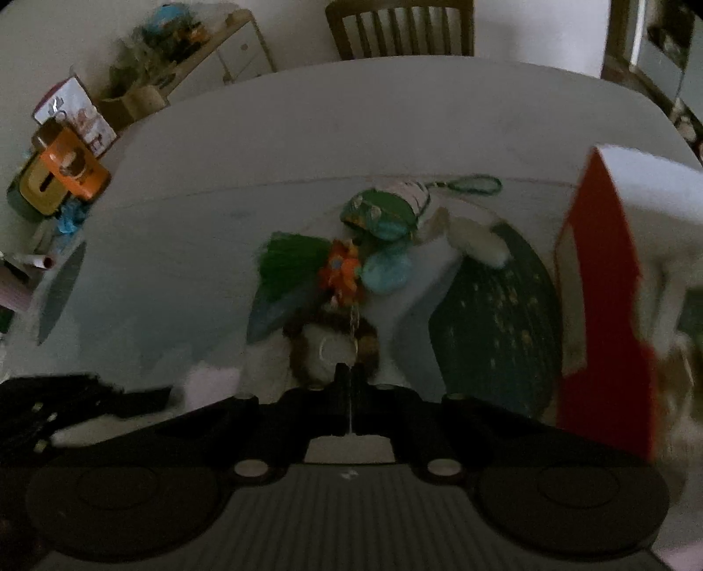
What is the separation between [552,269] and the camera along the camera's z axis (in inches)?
8.64

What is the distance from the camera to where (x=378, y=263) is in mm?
230

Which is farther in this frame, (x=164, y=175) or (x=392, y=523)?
(x=164, y=175)

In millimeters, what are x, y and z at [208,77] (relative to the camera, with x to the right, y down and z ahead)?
(-402, -604, 653)

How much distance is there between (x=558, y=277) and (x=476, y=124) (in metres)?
0.198

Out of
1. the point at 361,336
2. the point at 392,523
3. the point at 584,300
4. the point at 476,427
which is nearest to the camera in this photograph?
the point at 392,523

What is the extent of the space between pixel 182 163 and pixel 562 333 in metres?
0.485

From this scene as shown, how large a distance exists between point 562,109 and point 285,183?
348 millimetres

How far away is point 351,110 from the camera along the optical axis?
0.347 metres

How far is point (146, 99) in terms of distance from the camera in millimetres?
518

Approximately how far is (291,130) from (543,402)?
380 mm

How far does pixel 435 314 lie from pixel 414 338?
0.075 feet

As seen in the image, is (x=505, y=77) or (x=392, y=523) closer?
(x=392, y=523)

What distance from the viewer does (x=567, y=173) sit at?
25.3 centimetres

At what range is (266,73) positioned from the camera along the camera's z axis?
91.0cm

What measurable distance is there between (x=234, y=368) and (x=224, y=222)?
0.509ft

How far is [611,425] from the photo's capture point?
10.7 centimetres

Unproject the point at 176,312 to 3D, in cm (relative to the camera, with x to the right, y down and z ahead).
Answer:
(-17.0, 1.0, 27.3)

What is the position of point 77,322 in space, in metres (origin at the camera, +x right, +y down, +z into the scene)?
(-0.365, 0.026, 0.307)

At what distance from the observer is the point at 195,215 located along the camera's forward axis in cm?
32.4

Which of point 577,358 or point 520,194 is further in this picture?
point 520,194

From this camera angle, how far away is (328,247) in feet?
0.841

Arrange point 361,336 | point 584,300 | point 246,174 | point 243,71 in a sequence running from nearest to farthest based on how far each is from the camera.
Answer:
point 584,300
point 361,336
point 246,174
point 243,71
